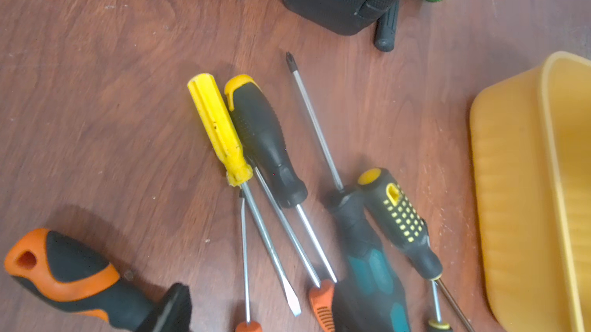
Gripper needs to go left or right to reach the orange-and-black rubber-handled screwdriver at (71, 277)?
left
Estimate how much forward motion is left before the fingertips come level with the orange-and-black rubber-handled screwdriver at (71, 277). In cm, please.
roughly 1.8cm
